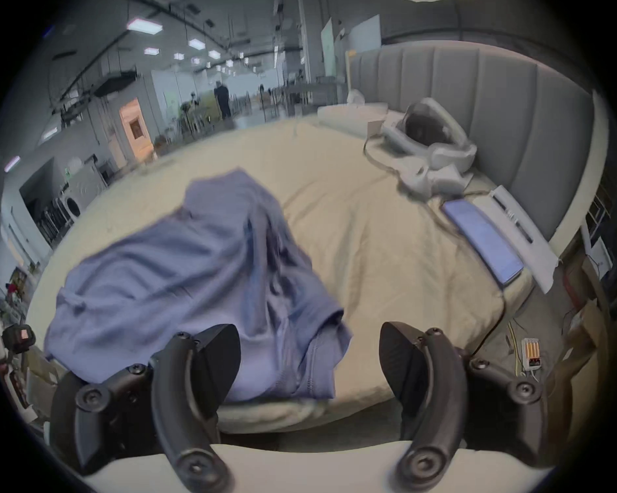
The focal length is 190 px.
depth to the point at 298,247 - 21 centimeters
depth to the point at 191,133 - 449 centimeters
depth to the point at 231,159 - 45 centimeters
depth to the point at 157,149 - 438 centimeters
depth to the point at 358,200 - 27 centimeters
